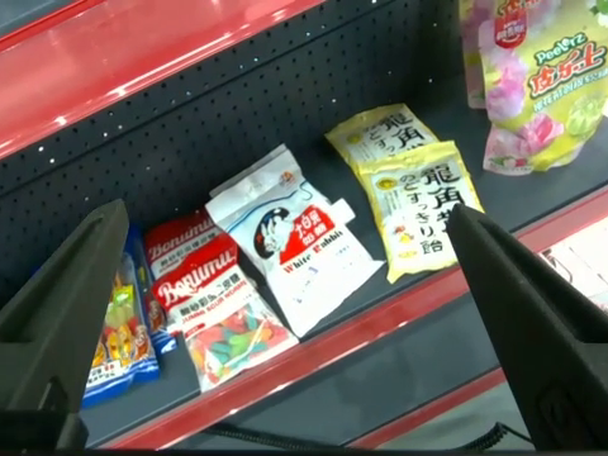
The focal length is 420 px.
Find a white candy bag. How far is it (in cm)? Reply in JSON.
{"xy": [275, 214], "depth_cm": 54.2}
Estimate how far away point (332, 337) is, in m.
0.492
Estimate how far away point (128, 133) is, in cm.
53.9
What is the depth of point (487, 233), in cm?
10.9
